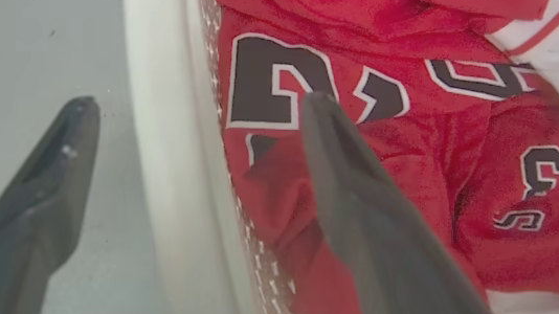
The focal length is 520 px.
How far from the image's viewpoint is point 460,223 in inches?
9.01

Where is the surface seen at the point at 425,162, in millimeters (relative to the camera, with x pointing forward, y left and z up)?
(223, -59, -2)

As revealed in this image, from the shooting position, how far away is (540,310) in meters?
0.23

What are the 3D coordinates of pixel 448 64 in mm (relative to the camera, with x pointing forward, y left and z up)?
(221, -70, 39)

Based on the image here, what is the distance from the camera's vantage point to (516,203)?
0.733ft

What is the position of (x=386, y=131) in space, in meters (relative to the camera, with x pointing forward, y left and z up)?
(0.222, -0.044, 0.011)

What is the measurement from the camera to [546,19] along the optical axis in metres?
0.21

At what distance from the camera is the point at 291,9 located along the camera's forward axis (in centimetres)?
20.6

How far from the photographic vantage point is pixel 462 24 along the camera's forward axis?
215 mm

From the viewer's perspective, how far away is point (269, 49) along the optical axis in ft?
0.68

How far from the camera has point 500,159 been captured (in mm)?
227

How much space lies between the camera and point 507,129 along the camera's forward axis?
228mm
